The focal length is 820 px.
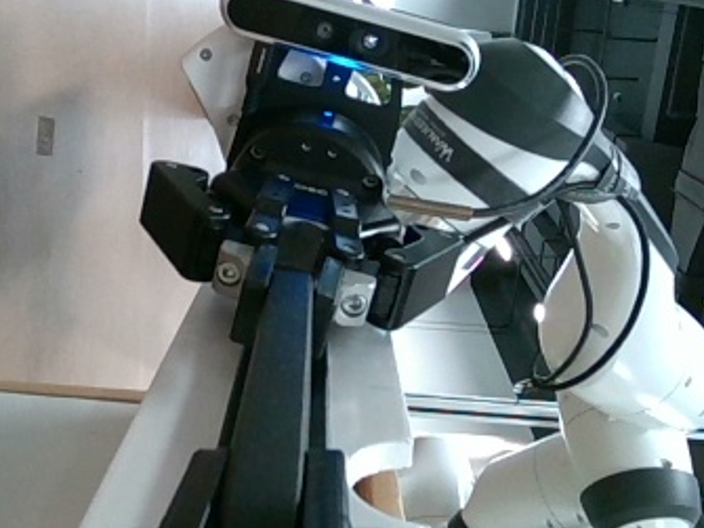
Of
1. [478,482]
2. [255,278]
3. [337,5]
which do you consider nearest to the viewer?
[255,278]

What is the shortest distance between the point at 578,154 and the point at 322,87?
228 millimetres

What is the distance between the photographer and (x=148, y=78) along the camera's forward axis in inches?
30.03

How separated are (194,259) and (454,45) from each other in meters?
0.130

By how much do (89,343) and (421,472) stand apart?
1.517 ft

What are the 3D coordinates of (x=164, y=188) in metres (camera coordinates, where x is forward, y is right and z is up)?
(0.292, -0.068, 0.028)

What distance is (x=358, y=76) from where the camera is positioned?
325 millimetres

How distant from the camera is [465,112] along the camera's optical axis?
469 millimetres

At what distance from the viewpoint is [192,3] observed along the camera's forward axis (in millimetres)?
976

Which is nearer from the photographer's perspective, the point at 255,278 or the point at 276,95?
the point at 255,278

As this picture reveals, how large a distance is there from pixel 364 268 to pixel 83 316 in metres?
0.403

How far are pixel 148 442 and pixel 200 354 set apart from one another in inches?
1.80

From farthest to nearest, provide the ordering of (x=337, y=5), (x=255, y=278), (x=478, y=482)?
(x=478, y=482) > (x=337, y=5) > (x=255, y=278)

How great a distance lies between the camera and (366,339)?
267 millimetres

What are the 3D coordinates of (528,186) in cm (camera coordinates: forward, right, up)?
(48.6, 10.4, 4.7)

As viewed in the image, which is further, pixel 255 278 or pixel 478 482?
pixel 478 482

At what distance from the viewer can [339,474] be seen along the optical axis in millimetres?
154

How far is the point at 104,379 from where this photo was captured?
2.321 ft

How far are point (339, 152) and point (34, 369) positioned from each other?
0.304 m

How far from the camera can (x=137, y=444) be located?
7.27 inches

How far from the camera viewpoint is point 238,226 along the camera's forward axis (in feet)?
0.928

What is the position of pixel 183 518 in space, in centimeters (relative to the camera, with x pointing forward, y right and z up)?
(13.6, -2.8, -4.1)
